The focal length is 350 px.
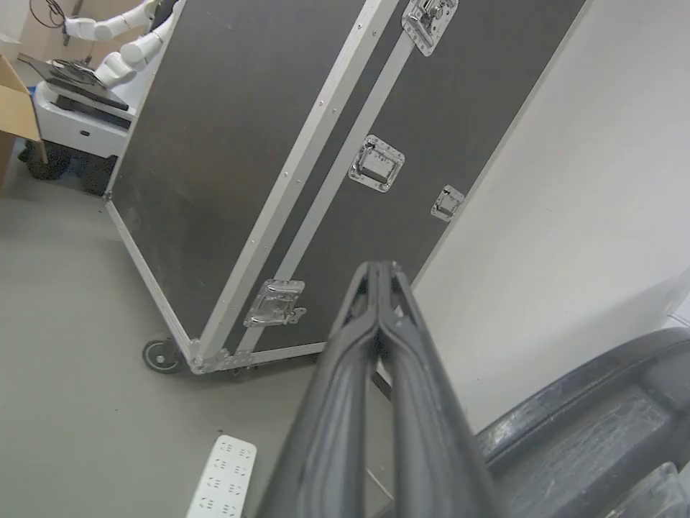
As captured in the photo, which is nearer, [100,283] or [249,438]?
[249,438]

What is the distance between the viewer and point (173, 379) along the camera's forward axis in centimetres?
100.2

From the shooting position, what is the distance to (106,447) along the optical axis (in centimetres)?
76.1

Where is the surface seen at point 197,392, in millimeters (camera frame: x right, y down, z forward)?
(-397, 361, 998)

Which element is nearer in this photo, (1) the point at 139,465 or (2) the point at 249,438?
(1) the point at 139,465

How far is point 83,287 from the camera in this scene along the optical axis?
1.206 metres

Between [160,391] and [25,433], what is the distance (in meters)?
0.275

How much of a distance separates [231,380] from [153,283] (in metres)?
0.363

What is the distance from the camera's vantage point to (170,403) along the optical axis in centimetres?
92.9

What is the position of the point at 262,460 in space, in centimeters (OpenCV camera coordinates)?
(-19.4, 48.0, 86.5)

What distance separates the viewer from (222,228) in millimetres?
865

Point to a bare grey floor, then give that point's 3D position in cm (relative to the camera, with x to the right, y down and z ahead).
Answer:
[33,324], at (-81.2, 17.2, 97.6)

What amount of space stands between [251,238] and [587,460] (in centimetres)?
71.5

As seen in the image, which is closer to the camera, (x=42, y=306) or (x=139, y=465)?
(x=139, y=465)

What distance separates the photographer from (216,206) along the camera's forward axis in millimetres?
900

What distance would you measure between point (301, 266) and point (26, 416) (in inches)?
24.62

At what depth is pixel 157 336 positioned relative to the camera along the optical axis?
3.735 feet

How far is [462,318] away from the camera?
1.122m
